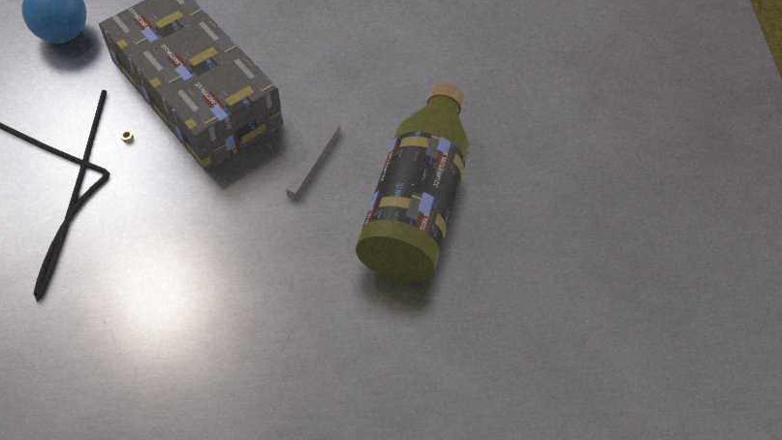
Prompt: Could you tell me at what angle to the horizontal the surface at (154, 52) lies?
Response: 0 deg.

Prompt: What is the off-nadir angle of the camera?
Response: 32 deg.

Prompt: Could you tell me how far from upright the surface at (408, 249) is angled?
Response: 0 deg.

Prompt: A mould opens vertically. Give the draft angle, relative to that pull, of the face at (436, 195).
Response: 52 deg.

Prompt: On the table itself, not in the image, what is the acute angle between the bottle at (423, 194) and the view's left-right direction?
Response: 74 deg.

